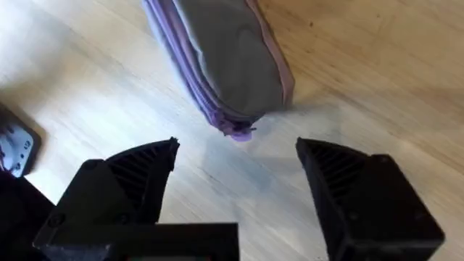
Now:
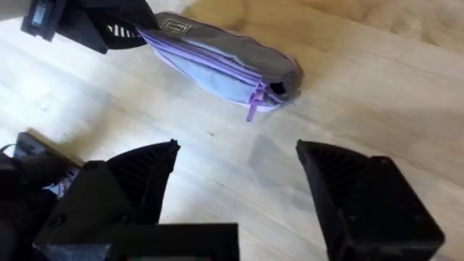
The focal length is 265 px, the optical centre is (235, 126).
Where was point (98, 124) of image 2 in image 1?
[52, 68]
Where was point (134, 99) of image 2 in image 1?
[103, 40]
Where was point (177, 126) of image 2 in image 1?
[160, 87]
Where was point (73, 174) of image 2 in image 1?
[13, 132]
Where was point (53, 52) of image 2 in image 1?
out of view
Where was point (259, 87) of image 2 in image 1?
moved
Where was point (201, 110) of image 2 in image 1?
hidden
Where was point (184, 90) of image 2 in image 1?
hidden
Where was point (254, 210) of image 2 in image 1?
[250, 217]
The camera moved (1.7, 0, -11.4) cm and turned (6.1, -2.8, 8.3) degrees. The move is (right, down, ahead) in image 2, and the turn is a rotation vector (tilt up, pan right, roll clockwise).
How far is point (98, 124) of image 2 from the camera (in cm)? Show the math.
Match in image 1: (52, 68)
Lens distortion: small
Without the rotation = (52, 68) rotated by (-6.1, 2.8, -8.3) degrees = (68, 123)
Parallax in x = 68 − 98 = -30 px
Pixels from centre = 68 − 235 = -167 px
Depth = (focal length × move right − pixels from centre × move ahead) / parallax = (265 × 1.7 − (-167) × (-11.4)) / (-30) = (450.5 − 1903.8) / (-30) = -1453.3 / (-30) = 48.4 cm
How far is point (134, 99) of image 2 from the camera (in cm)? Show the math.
Match in image 1: (103, 40)
Lens distortion: small
Without the rotation = (103, 40) rotated by (-6.1, 2.8, -8.3) degrees = (113, 90)
Parallax in x = 113 − 134 = -21 px
Pixels from centre = 113 − 235 = -122 px
Depth = (focal length × move right − pixels from centre × move ahead) / parallax = (265 × 1.7 − (-122) × (-11.4)) / (-21) = (450.5 − 1390.8) / (-21) = -940.3 / (-21) = 44.8 cm
